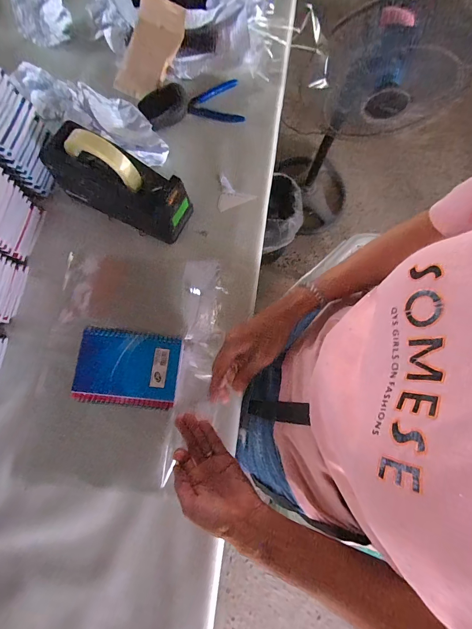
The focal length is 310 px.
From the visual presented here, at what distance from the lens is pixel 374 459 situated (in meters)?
0.21

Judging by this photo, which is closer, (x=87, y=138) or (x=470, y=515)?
(x=470, y=515)

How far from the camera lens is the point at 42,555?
39.8 centimetres

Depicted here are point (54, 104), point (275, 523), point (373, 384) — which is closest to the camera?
point (373, 384)

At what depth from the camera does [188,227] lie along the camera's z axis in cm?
51.5

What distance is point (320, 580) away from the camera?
298 mm

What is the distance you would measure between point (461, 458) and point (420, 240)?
256 mm

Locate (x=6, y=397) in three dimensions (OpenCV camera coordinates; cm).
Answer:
(-32.9, 11.9, 45.0)

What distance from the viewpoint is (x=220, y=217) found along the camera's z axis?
0.53 metres

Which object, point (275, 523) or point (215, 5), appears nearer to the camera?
point (275, 523)

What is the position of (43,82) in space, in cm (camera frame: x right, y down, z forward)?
(-28.6, -34.4, 46.6)

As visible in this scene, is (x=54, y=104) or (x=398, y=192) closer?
(x=54, y=104)

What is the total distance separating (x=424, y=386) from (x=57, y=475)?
1.526ft

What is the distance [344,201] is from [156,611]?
144.0 cm

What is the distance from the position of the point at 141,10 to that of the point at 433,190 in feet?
4.35

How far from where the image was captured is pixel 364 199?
1.39 meters

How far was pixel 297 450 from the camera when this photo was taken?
0.34 m

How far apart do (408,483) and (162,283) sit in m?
0.42

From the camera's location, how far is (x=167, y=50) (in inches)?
21.46

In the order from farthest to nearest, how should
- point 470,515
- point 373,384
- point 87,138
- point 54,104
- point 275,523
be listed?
1. point 54,104
2. point 87,138
3. point 275,523
4. point 373,384
5. point 470,515

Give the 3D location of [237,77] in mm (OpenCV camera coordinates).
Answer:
(2, -445, 591)

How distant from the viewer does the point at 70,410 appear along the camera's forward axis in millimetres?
454

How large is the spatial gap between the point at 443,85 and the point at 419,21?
0.450 ft
